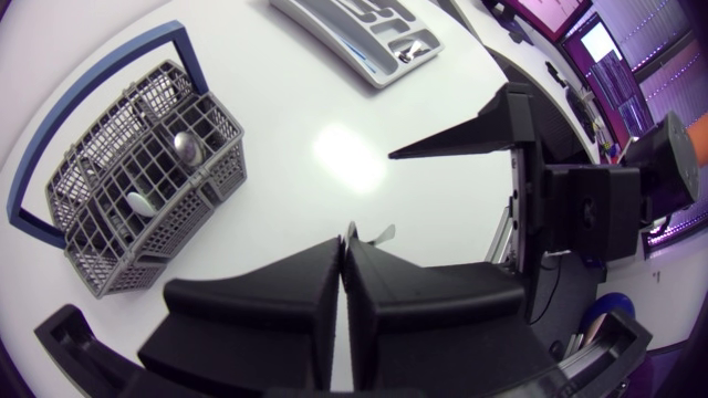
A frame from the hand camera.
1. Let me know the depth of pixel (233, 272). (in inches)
10.7
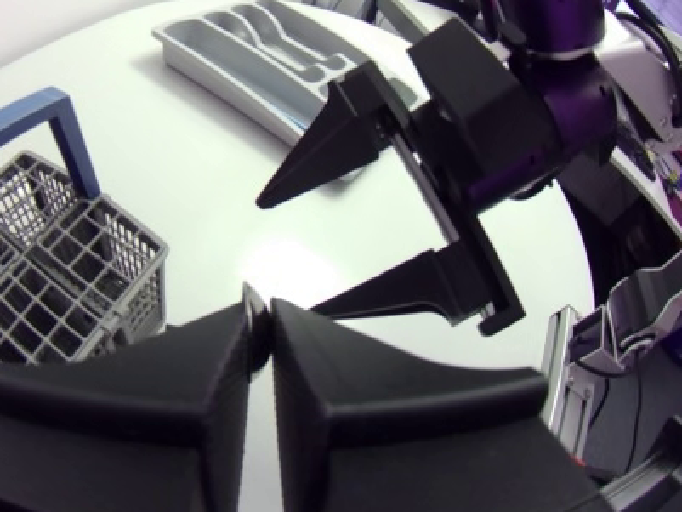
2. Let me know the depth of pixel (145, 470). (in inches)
1.3
